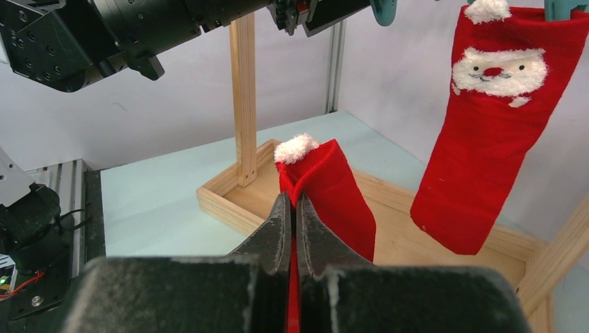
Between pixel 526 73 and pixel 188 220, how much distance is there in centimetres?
54.9

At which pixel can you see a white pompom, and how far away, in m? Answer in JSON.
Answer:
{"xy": [296, 148], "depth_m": 0.166}

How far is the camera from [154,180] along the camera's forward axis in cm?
67.2

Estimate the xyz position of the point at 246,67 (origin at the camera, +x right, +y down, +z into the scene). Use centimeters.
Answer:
(-8.9, -17.3, 52.2)

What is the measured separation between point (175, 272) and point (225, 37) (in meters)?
0.800

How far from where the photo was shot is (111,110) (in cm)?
70.4

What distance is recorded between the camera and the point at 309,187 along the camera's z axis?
14.3 cm

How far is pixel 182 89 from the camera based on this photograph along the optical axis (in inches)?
29.89

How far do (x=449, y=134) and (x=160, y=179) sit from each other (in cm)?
60.9

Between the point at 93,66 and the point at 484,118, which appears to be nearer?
the point at 93,66

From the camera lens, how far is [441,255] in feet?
1.691

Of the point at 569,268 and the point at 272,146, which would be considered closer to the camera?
the point at 569,268

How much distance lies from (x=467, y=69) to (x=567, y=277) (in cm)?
49.2

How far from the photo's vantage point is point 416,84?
70.4 cm

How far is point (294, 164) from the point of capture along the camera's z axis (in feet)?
0.531

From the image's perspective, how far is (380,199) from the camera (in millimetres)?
613

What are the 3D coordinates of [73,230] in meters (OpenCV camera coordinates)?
(-0.405, 0.116, 0.536)

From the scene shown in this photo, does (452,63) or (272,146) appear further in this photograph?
(272,146)
